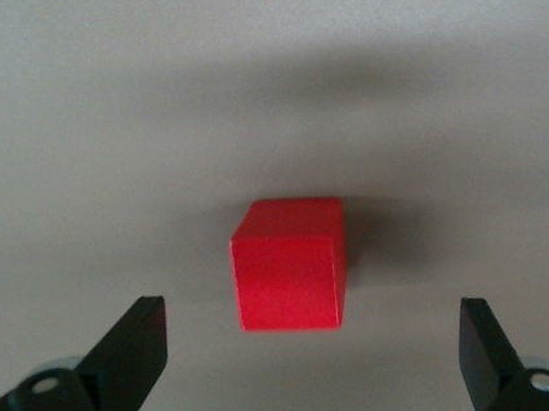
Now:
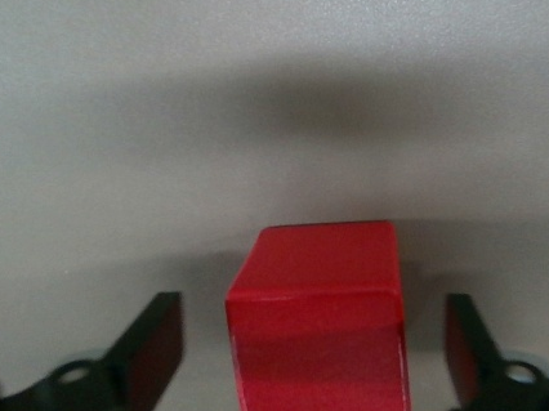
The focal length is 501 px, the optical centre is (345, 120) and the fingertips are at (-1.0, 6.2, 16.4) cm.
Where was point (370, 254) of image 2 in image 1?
[323, 216]
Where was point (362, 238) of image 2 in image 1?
[321, 207]
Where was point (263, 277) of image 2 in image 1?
[255, 228]
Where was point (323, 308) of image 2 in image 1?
[290, 248]
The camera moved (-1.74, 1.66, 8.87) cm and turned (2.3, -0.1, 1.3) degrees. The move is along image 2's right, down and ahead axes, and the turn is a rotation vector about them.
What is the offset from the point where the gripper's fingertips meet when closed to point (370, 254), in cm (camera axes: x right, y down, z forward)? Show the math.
Match in image 1: (323, 216)
Lens distortion: small
Without the rotation = (323, 216) rotated by (-2.3, 0.1, -1.3) degrees = (326, 237)
Shift in x = 326 - 370 = -44 px
Pixels from centre = 326 - 345 = -19 px
Depth = (focal length · move right - pixels from centre · move ahead) / shift = (501 · (-1.74) - (-19) · 8.87) / (-44) = (-871.74 - (-168.53)) / (-44) = -703.21 / (-44) = 16.0 cm
Right of the camera = (x - centre x) · depth / focal length = (370 - 345) · 16.0 / 501 = 0.8 cm
Down from the camera = (y - centre y) · depth / focal length = (254 - 120) · 16.0 / 501 = 4.3 cm
From the fingertips = (right, down, depth) - fingertips = (0.8, 4.3, 16.0) - (-1.0, 6.2, 16.4) = (1.8, -1.9, -0.4) cm
Would the fingertips close on that exact spot? no
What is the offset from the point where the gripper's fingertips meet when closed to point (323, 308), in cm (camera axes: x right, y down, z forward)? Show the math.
Match in image 1: (290, 248)
Lens distortion: small
Without the rotation = (290, 248) rotated by (-2.3, 0.1, -1.3) degrees = (293, 271)
Shift in y = 271 - 308 = -37 px
Pixels from centre = 271 - 120 = 151 px
Depth = (focal length · move down - pixels from centre · move ahead) / shift = (501 · 1.66 - 151 · 8.87) / (-37) = (831.66 - 1339.37) / (-37) = -507.71 / (-37) = 13.7 cm
Right of the camera = (x - centre x) · depth / focal length = (323 - 345) · 13.7 / 501 = -0.6 cm
Down from the camera = (y - centre y) · depth / focal length = (308 - 120) · 13.7 / 501 = 5.1 cm
From the fingertips = (right, down, depth) - fingertips = (-0.6, 5.1, 13.7) - (-1.0, 6.2, 16.4) = (0.4, -1.1, -2.7) cm
Would the fingertips close on that exact spot? maybe
